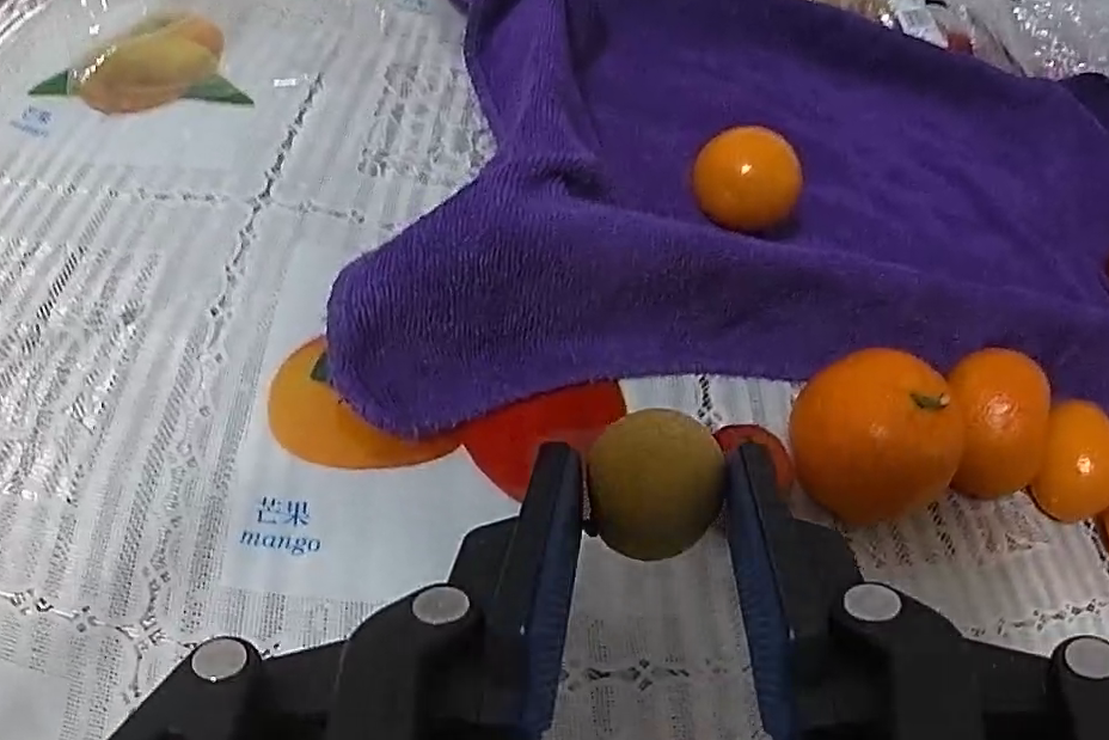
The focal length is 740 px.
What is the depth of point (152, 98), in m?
0.201
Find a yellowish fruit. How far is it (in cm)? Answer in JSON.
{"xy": [653, 465], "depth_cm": 11.5}
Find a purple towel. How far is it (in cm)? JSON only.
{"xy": [964, 212], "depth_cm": 30.0}
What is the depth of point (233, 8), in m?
0.251
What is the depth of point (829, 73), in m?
0.354
